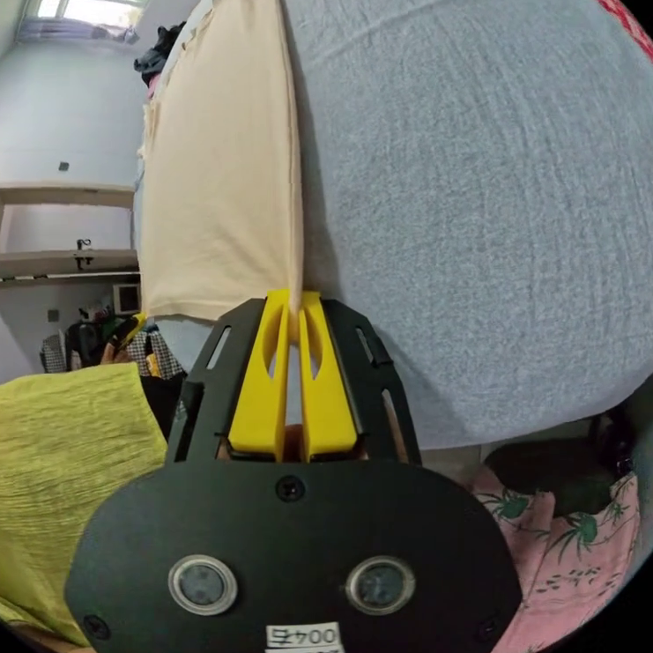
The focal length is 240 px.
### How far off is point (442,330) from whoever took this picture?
It's about 15.0 centimeters away.

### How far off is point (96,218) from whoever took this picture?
It's about 198.4 centimeters away.

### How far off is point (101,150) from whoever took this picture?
It's about 158.9 centimeters away.

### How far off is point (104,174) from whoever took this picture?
It's about 171.1 centimeters away.

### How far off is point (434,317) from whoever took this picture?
It's about 15.2 centimeters away.

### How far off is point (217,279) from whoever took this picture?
It's about 30.9 centimeters away.

